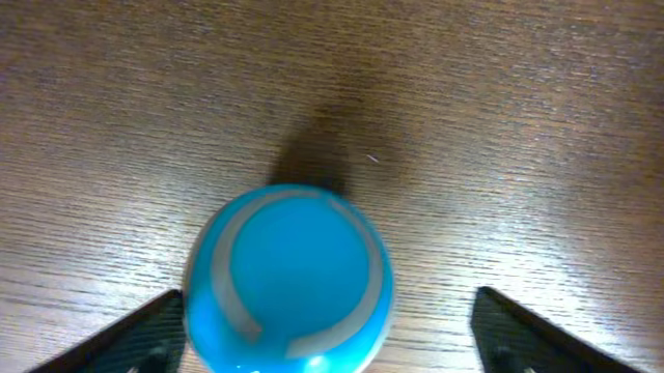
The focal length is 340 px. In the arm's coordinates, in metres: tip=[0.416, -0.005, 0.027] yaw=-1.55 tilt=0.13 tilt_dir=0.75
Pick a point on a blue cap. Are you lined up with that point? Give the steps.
Blue cap: at (288, 286)
Going straight down, the gripper lands at: (329, 306)
Offset right in the image ≈ -0.009 m
Offset up in the image ≈ 0.017 m
Image right, in the arm's axes = (cos(yaw), sin(yaw)) = (cos(-1.55), sin(-1.55)) = (0.021, -1.000)
Image up, in the arm's axes = (-sin(yaw), cos(yaw)) = (1.000, 0.021)
Move = offset right × image right + offset up × image up = -0.009 × (0.021, -1.000) + 0.017 × (1.000, 0.021) = (0.017, 0.009) m
Goal = tip + move = (0.416, -0.005) + (0.017, 0.009) = (0.433, 0.004) m
Distance to move = √(0.017² + 0.009²) = 0.019 m
Lined up (within 0.02 m)? 0.019 < 0.02, so yes
